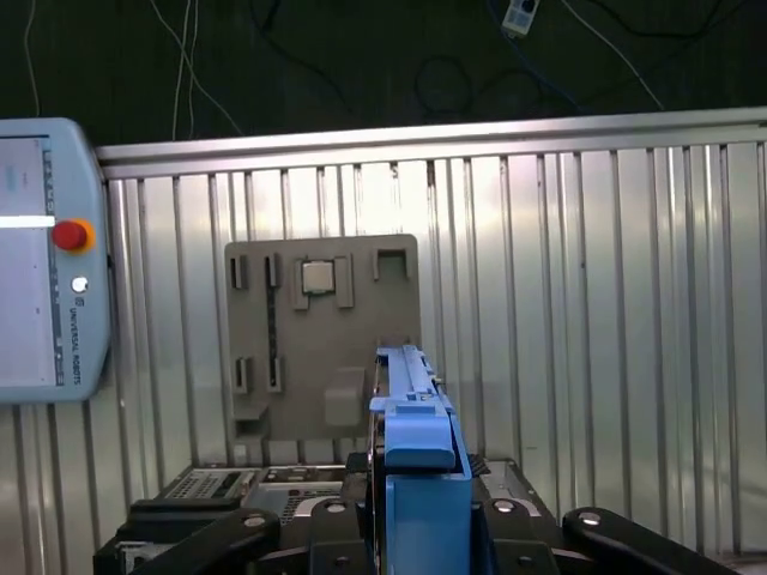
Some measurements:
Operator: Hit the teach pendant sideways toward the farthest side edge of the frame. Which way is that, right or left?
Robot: Right
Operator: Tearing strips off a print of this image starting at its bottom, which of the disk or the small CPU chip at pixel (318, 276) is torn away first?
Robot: The disk
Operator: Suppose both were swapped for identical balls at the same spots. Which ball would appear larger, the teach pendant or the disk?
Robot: The disk
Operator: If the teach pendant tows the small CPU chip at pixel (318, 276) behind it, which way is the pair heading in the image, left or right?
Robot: Left
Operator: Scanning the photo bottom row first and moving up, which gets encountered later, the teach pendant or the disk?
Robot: The teach pendant
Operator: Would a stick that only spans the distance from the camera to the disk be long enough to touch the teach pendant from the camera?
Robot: No
